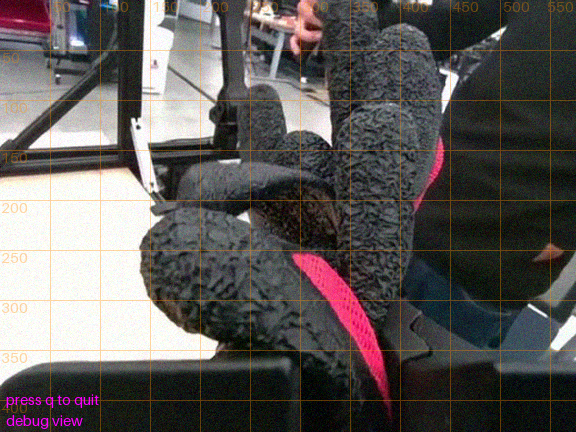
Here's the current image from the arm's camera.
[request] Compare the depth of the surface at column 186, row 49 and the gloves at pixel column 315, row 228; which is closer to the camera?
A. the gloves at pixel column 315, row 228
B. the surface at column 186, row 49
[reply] A
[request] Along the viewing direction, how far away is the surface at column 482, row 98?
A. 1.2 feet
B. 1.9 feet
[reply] B
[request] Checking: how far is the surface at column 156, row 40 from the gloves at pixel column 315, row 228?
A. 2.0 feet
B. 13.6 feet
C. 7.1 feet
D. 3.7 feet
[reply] B
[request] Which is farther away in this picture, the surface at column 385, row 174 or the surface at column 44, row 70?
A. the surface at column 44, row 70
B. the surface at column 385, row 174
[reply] A
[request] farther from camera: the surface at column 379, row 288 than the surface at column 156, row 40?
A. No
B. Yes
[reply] A
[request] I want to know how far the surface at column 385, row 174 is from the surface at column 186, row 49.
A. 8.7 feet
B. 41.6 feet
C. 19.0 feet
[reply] C
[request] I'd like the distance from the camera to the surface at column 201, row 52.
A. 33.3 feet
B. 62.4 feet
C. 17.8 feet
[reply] C
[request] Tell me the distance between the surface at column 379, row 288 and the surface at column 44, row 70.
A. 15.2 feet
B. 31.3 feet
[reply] A
